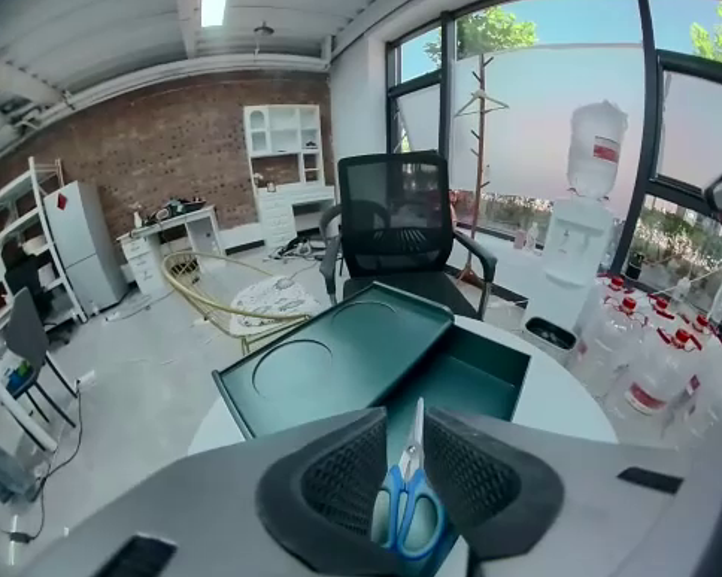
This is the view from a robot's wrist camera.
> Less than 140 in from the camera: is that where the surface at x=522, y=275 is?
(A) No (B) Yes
(B)
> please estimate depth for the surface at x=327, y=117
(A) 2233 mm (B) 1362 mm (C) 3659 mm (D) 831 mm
(C)
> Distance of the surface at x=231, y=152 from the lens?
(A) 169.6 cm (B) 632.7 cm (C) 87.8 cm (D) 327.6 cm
(D)
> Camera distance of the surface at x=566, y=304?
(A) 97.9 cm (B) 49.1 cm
(A)
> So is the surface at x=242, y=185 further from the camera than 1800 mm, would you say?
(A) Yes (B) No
(A)
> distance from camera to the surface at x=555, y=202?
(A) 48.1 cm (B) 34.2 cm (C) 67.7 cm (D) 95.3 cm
(D)
